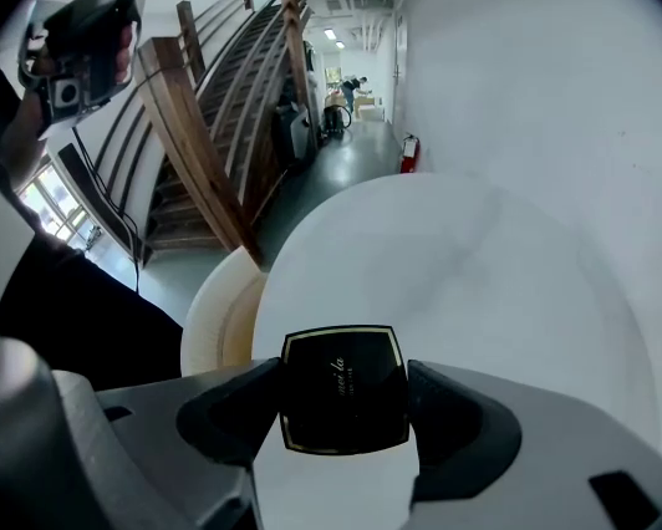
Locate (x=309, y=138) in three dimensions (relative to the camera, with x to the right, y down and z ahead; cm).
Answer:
(-28.0, -154.0, 206.3)

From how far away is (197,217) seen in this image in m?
1.45

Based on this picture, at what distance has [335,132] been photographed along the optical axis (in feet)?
10.25

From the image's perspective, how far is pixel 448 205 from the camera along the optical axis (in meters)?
0.26

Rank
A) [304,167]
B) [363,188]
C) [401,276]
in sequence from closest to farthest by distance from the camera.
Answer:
[401,276]
[363,188]
[304,167]

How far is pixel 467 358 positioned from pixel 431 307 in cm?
5.8

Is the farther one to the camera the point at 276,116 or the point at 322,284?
the point at 276,116

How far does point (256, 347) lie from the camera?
16.4 cm

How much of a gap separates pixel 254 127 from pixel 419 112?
147.1 centimetres

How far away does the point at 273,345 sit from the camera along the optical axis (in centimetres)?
16.4

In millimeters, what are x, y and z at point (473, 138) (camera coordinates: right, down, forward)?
(636, -584, 631)

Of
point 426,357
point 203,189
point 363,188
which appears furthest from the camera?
point 203,189

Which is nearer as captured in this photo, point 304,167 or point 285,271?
point 285,271

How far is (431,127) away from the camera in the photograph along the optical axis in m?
1.15

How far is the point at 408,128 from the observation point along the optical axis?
1.81 metres

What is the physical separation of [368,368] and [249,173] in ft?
5.16

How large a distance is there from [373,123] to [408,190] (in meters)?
4.34

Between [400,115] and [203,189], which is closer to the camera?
[203,189]

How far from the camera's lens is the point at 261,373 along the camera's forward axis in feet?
0.27

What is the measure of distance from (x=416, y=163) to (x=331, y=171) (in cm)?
94.0

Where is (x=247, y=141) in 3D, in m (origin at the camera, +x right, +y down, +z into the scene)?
(-0.674, -0.982, 1.292)

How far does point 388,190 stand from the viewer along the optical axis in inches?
11.65

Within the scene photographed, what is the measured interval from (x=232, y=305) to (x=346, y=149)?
276.1 cm
